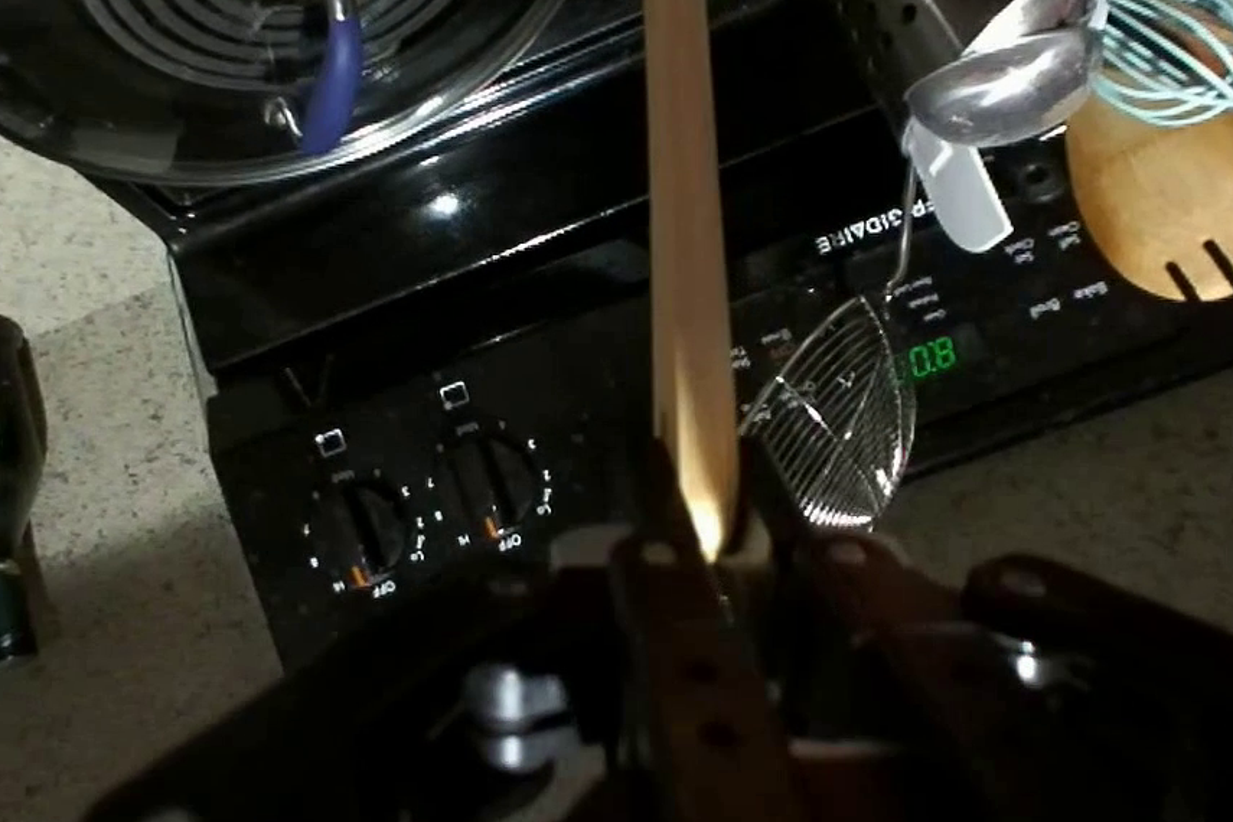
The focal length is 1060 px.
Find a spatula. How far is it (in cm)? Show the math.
Position in the image: (1189, 192)
Opposite edges: (1172, 299), (1189, 127)
Apparent span = sqrt((1189 - 1172)^2 + (299 - 127)^2) = 173 px
Physical span: about 6.0 cm
Distance from the camera = focal length * physical span / apparent span = 1060 * 6.0 / 173 = 36.8 cm
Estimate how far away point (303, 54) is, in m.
0.51
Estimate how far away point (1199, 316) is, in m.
0.52
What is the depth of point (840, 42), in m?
0.59
